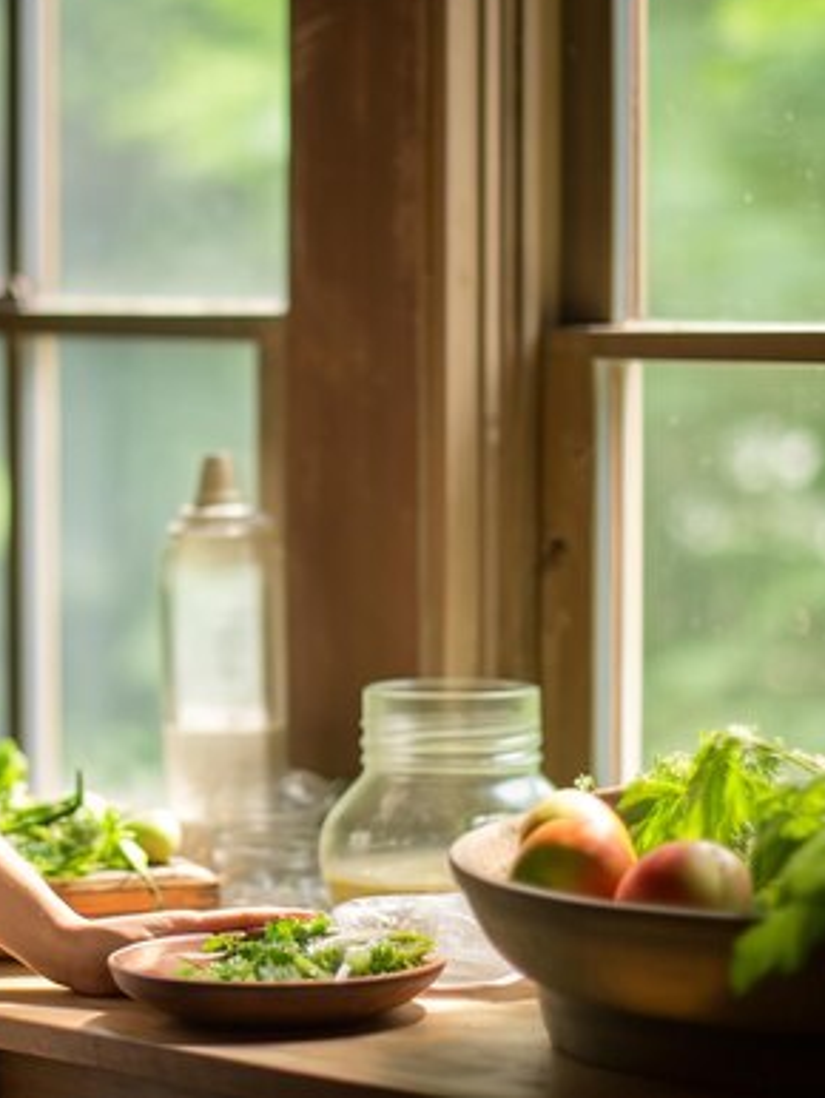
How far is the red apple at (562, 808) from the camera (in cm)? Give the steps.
Opposite edges: (519, 834), (625, 825)
Actual span: about 5.9 cm
Span in the image = sqrt((625 - 519)^2 + (834 - 825)^2) = 106 px
Focal length: about 4270 px
Distance = focal length * actual span / span in the image = 4270 * 5.9 / 106 = 237.7 cm
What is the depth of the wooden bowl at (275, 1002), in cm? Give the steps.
Opposite edges: (108, 964), (428, 989)
Actual span: about 18.3 cm
Span in the image = sqrt((428 - 108)^2 + (989 - 964)^2) = 321 px
Distance = focal length * actual span / span in the image = 4270 * 18.3 / 321 = 243.4 cm
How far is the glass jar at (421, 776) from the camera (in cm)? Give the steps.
Opposite edges: (344, 791), (553, 789)
Actual span: about 13.1 cm
Span in the image = sqrt((553 - 344)^2 + (791 - 789)^2) = 209 px
Distance = focal length * actual span / span in the image = 4270 * 13.1 / 209 = 267.6 cm
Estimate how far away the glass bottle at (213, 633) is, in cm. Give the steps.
Opposite edges: (203, 459), (211, 861)
Actual span: about 27.6 cm
Span in the image = sqrt((211 - 203)^2 + (861 - 459)^2) = 402 px
Distance = focal length * actual span / span in the image = 4270 * 27.6 / 402 = 293.2 cm
